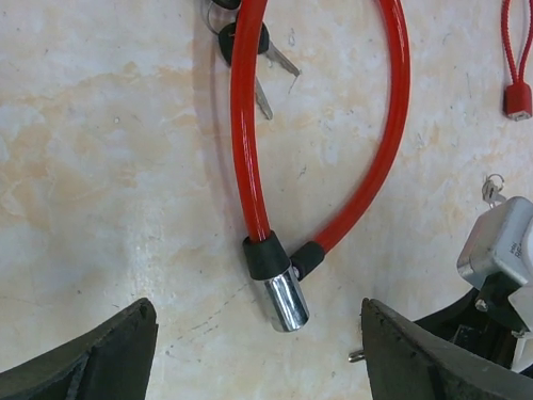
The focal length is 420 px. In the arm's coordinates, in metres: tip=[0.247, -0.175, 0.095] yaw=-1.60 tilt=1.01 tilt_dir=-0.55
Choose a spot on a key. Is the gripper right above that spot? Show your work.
Key: at (226, 36)
Where the gripper would land: (160, 288)
Error right in the picture ≈ 0.035 m
Error up in the picture ≈ 0.133 m
Picture right, in the arm's axes = (cos(yaw), sin(yaw)) = (cos(-1.60), sin(-1.60)) = (-0.029, -1.000)
Picture up, in the arm's axes = (-sin(yaw), cos(yaw)) = (1.000, -0.029)
Move = error right * picture right + error up * picture up = 0.035 * (-0.029, -1.000) + 0.133 * (1.000, -0.029) = (0.132, -0.039) m
New position = tip + move = (0.247, -0.175) + (0.132, -0.039) = (0.379, -0.214) m
Length of the move = sqrt(0.132^2 + (-0.039)^2) = 0.138 m
Lined up (within 0.02 m)? 0.138 >= 0.02, so no
